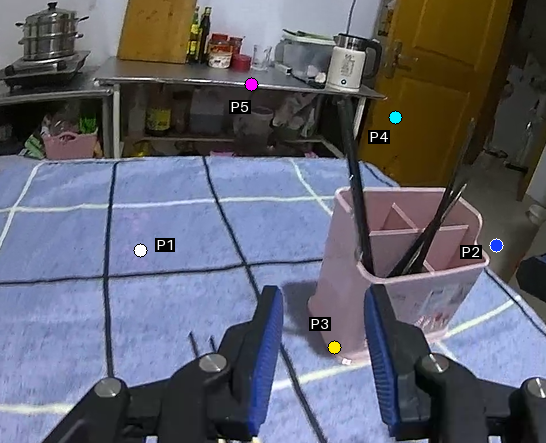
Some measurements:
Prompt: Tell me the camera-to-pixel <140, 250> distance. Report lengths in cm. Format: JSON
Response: {"answer_cm": 41}

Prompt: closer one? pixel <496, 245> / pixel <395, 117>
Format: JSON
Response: {"answer": "pixel <395, 117>"}

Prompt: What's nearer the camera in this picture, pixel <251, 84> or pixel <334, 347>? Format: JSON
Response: {"answer": "pixel <334, 347>"}

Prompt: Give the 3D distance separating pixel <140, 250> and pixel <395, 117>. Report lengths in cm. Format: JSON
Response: {"answer_cm": 152}

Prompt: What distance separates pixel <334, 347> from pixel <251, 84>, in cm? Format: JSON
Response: {"answer_cm": 110}

